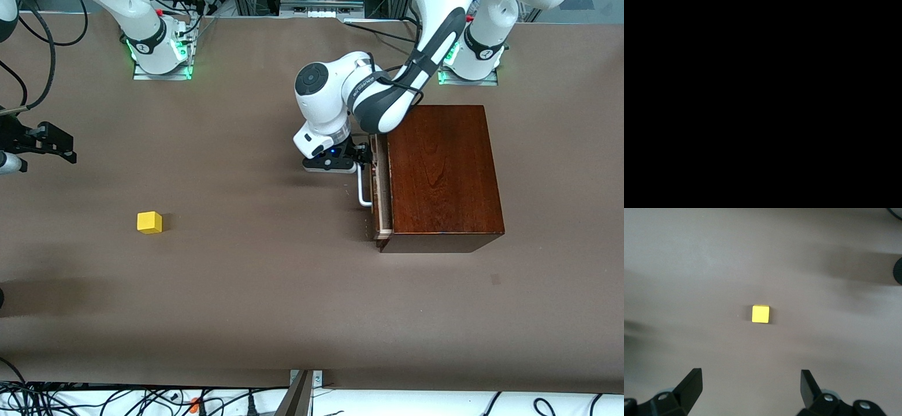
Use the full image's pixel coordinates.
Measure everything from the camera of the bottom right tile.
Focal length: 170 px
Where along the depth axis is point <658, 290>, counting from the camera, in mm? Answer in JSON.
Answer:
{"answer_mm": 560}
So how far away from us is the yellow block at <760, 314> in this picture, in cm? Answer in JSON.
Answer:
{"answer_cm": 50.3}
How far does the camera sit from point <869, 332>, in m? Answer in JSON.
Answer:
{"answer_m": 0.545}
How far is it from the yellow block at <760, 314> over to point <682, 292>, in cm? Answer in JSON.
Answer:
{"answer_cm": 27.7}
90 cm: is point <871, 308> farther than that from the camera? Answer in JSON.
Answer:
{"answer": false}
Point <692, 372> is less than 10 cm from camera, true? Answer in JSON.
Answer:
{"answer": false}
